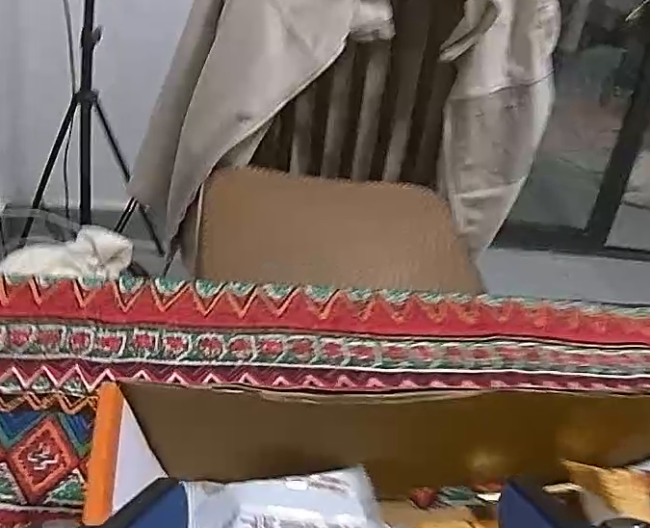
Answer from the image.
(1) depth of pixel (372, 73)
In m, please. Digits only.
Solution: 1.042
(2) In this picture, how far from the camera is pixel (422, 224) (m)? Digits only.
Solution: 1.027
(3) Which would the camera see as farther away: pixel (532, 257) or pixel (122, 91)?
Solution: pixel (532, 257)
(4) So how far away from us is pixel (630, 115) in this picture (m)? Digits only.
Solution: 1.906
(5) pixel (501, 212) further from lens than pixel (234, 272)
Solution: Yep
